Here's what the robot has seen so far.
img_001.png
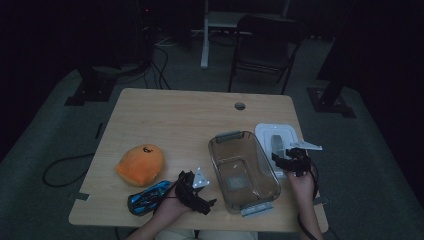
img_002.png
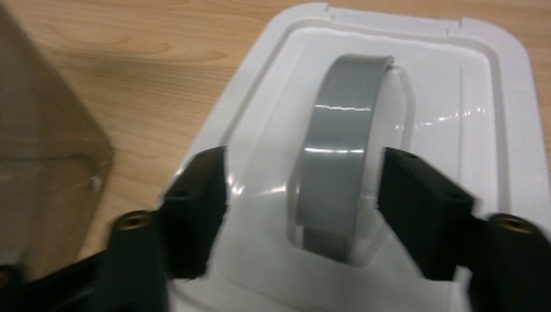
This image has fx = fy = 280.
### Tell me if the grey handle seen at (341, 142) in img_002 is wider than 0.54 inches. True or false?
True

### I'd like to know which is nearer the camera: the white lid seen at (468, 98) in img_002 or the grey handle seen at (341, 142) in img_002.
The grey handle

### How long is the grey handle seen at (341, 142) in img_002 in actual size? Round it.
4 inches

